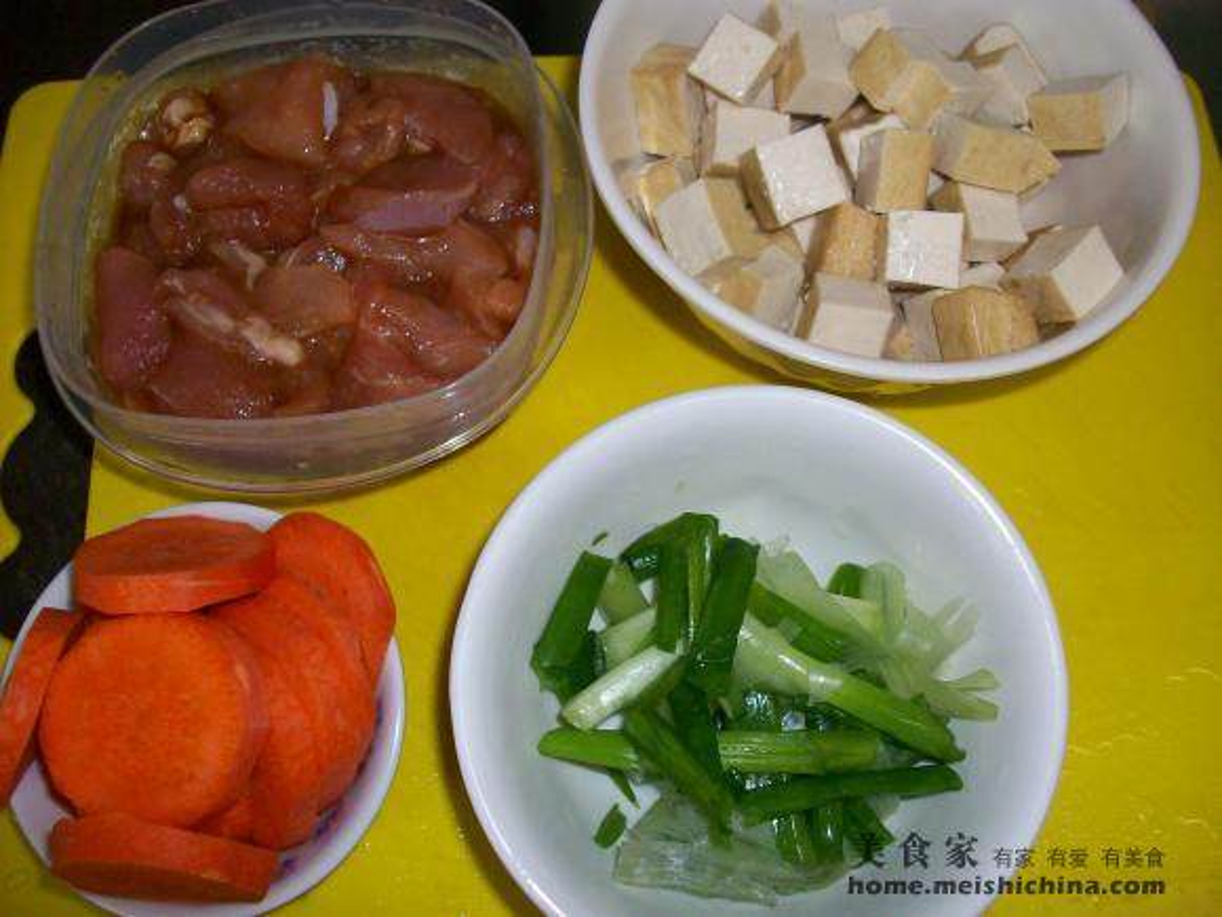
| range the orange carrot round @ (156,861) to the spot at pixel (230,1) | 19 cm |
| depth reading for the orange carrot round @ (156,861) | 28 cm |
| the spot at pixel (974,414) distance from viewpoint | 37 cm |
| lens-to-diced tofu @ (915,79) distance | 35 cm |
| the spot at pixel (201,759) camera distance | 29 cm |
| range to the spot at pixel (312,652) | 30 cm |
